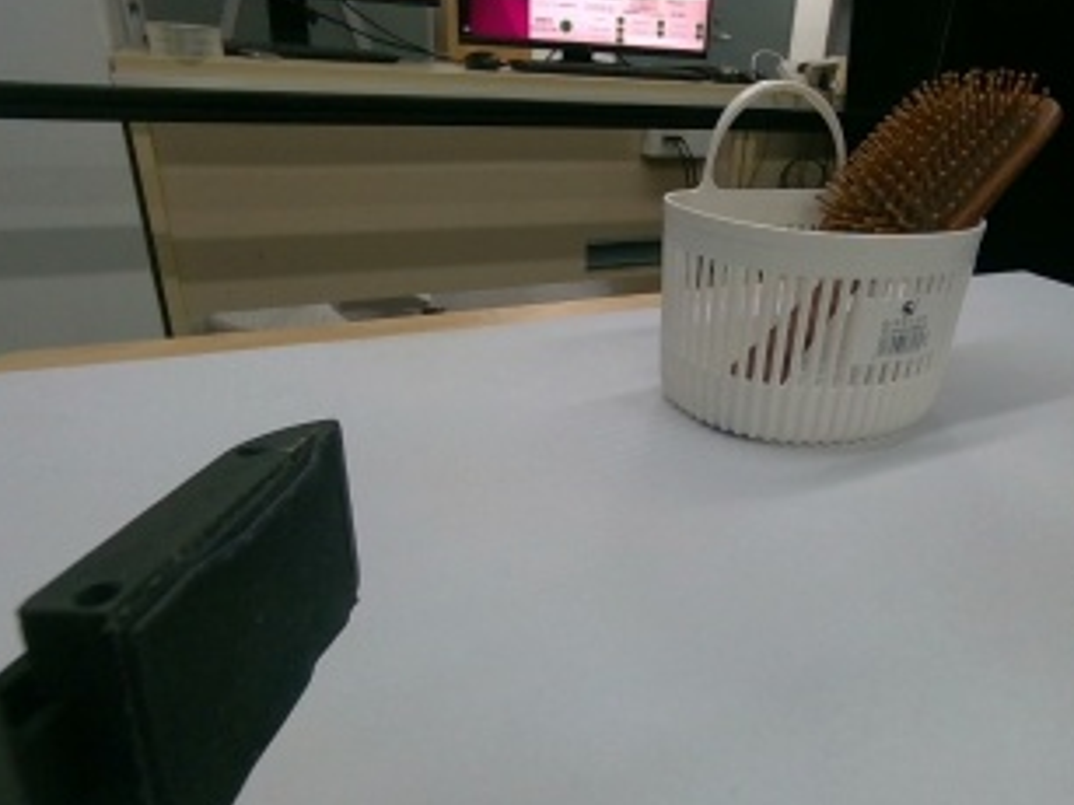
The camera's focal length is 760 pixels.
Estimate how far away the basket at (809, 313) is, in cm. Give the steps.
Real size ≈ 14.0 cm
Edges: (667, 230), (956, 314)
Size in the image = √((956 - 667)² + (314 - 230)²) = 301 px
Distance = focal length × real size / size in the image = 760 × 14.0 / 301 = 35.3 cm
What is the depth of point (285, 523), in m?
0.075
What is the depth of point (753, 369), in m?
0.344
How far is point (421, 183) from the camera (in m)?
1.429
